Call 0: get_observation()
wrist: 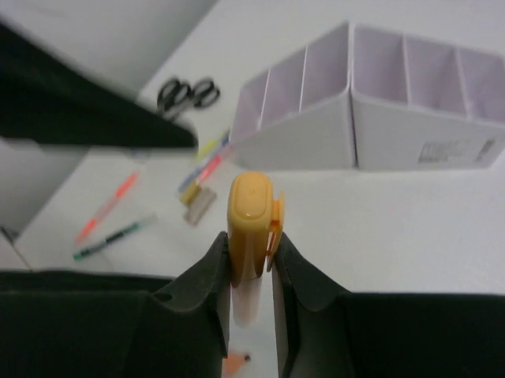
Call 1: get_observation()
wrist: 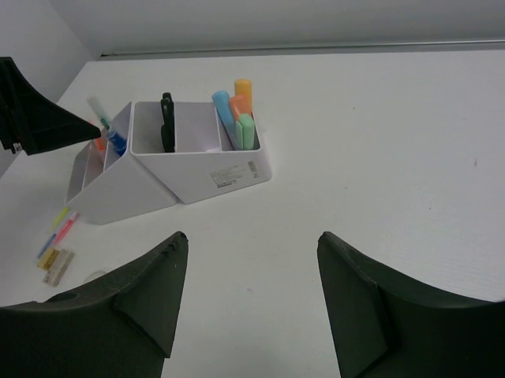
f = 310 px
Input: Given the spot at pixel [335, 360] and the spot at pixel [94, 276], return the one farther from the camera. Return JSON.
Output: {"answer": "spot at pixel [94, 276]"}
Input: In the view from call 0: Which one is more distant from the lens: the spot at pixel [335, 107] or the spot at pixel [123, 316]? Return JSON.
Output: {"answer": "spot at pixel [335, 107]"}
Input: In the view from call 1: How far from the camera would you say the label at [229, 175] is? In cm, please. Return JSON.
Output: {"answer_cm": 42.4}
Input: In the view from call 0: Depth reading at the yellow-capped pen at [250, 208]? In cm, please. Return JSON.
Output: {"answer_cm": 9.5}
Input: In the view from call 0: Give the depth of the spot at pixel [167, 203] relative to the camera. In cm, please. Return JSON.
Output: {"answer_cm": 44.6}
